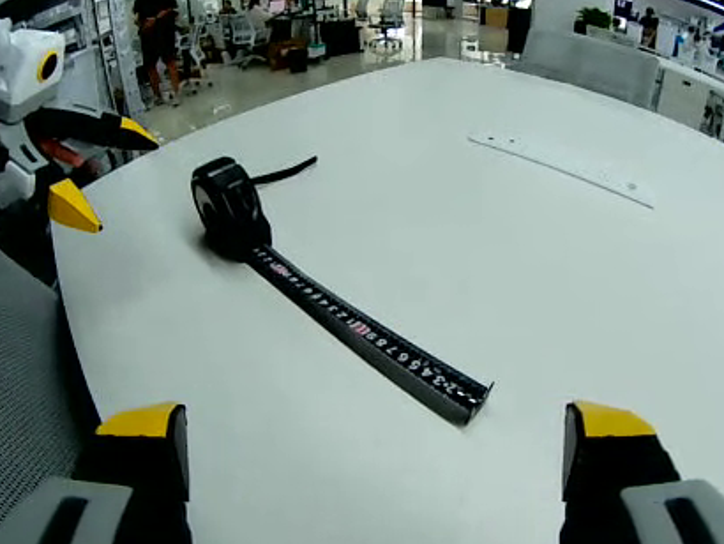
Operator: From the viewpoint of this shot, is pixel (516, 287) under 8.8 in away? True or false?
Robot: false
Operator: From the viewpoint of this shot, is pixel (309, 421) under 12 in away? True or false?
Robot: true
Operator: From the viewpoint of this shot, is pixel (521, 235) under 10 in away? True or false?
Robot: false
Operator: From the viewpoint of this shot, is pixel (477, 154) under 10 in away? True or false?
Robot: false
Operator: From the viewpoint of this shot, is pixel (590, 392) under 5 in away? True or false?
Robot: false
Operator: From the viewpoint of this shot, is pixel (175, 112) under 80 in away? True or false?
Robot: false
